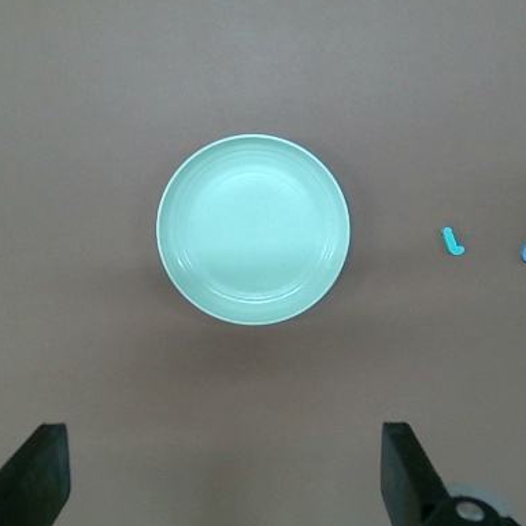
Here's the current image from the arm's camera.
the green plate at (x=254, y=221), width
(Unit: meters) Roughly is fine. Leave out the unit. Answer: 0.20
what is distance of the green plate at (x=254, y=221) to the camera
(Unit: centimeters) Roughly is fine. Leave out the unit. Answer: 56
